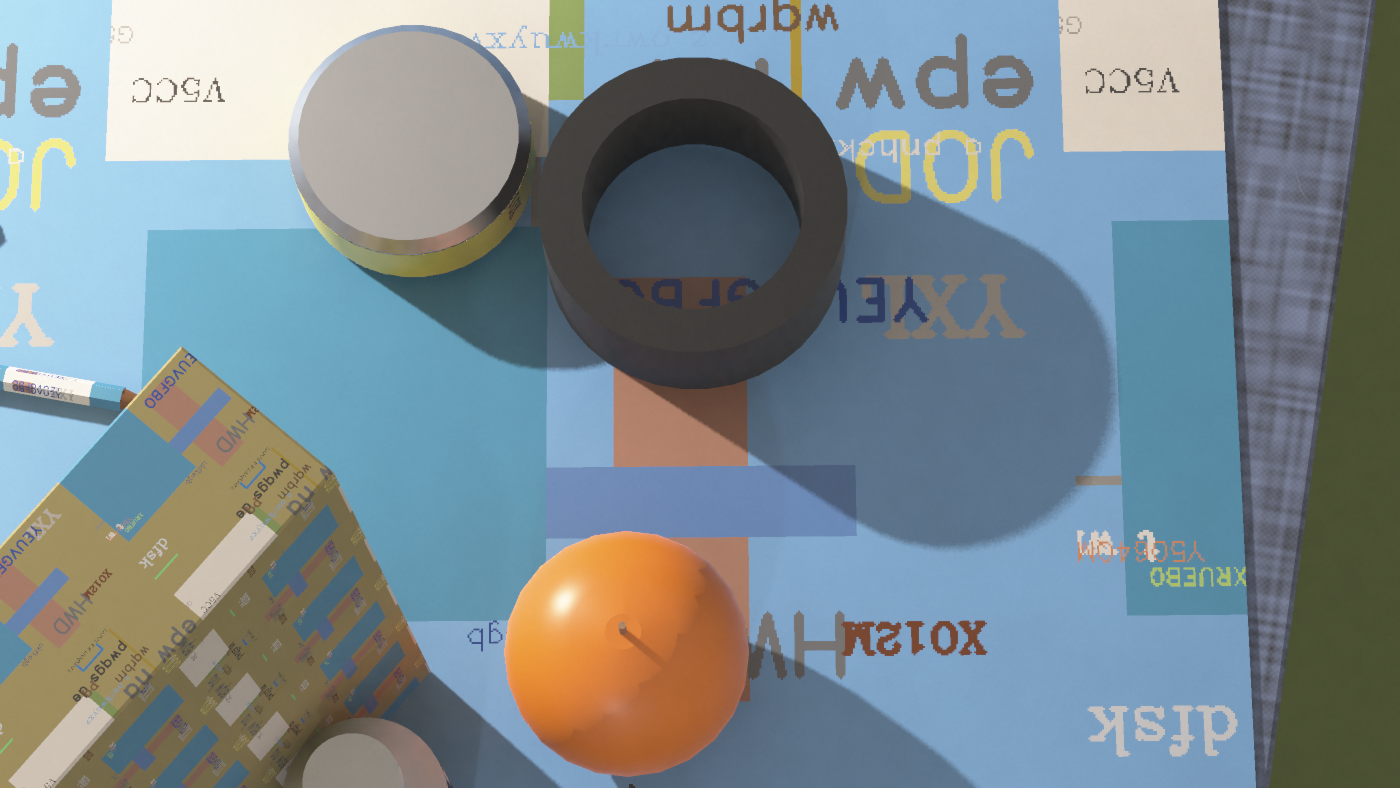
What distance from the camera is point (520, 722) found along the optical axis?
116.7cm

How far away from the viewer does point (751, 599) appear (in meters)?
1.18

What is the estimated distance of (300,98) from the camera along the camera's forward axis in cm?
119.3

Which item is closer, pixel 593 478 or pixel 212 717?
pixel 212 717

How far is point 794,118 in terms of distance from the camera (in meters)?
1.17

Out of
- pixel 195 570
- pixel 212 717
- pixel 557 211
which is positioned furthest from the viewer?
pixel 557 211

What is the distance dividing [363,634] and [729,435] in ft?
0.63

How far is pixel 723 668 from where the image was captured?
3.642 feet

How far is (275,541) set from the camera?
0.89m

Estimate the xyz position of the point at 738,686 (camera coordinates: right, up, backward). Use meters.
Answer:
(0.013, -0.096, -1.122)

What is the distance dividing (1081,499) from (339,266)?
274 mm

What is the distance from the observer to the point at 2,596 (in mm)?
888

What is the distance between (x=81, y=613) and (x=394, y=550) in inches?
11.87

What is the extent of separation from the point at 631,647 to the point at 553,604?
0.03 meters

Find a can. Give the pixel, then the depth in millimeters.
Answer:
(412, 150), 1185 millimeters

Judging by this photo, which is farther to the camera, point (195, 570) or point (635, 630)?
point (635, 630)

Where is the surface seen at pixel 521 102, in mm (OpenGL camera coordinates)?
(-62, 102, -1192)

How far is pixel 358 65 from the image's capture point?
1.19 metres
